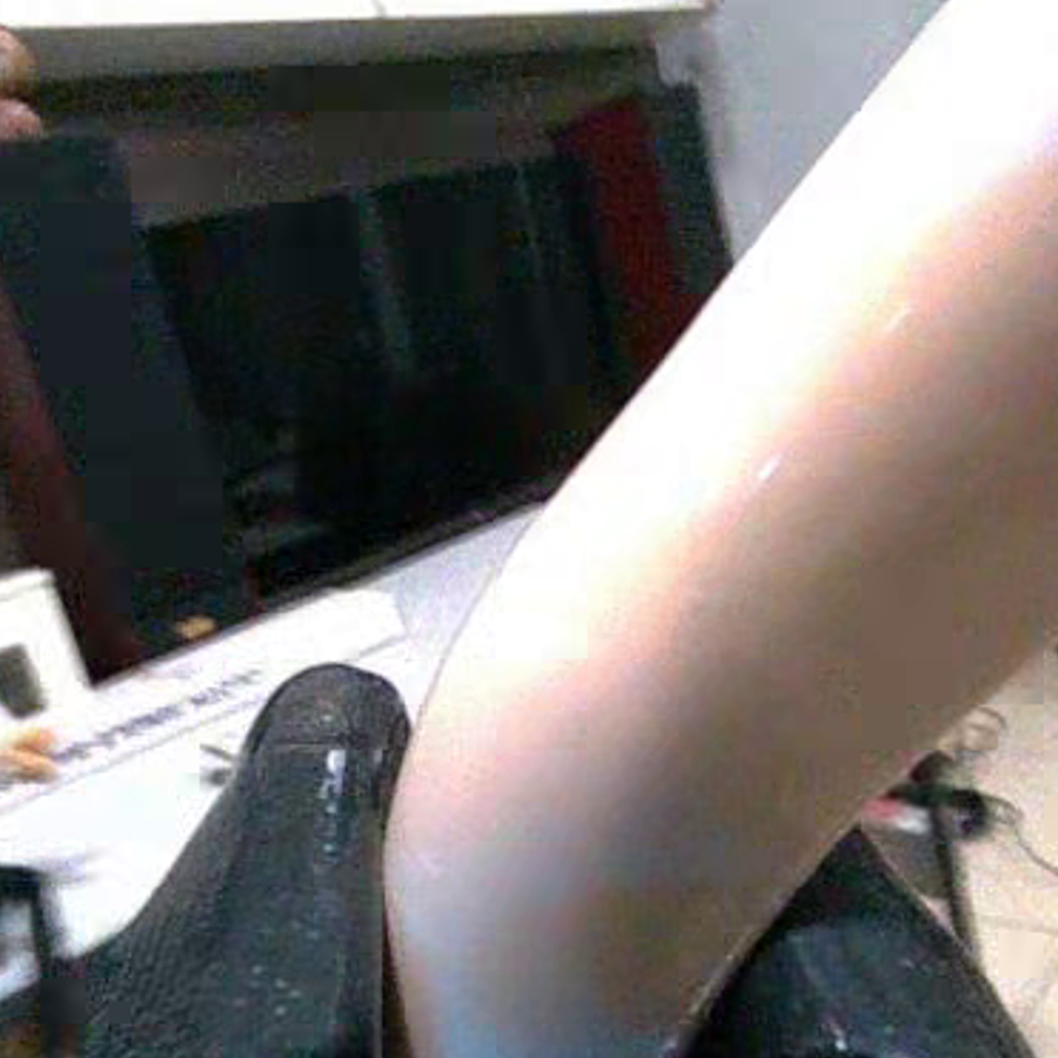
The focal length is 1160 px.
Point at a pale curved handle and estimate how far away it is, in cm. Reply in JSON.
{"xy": [777, 586], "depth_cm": 5.7}
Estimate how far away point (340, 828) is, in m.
0.067
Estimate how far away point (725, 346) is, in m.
0.060
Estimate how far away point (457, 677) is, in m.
0.067
